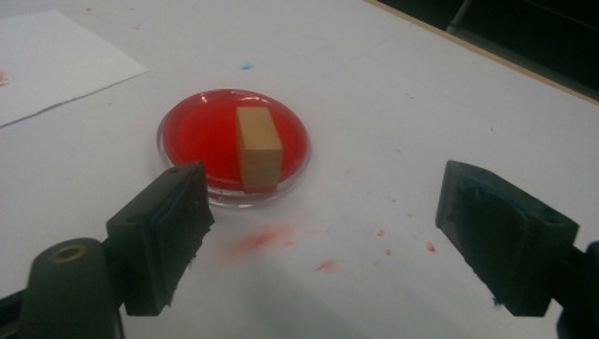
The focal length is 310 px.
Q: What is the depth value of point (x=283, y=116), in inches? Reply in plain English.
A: Looking through the camera, point (x=283, y=116) is about 7.1 in away.
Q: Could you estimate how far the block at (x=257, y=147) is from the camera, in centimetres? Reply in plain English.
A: From where the picture was taken, the block at (x=257, y=147) is about 12.0 cm away.
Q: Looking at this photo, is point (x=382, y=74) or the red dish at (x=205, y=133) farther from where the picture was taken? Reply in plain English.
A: Of point (x=382, y=74) and the red dish at (x=205, y=133), the more remote from the camera is point (x=382, y=74).
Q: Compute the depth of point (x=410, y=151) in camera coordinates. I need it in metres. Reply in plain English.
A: Point (x=410, y=151) appears at a camera distance of 0.212 m.
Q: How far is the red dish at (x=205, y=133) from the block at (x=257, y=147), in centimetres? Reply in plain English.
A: Taking depth into account, the red dish at (x=205, y=133) and the block at (x=257, y=147) are 5.4 cm apart.
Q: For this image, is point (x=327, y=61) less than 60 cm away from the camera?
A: Yep
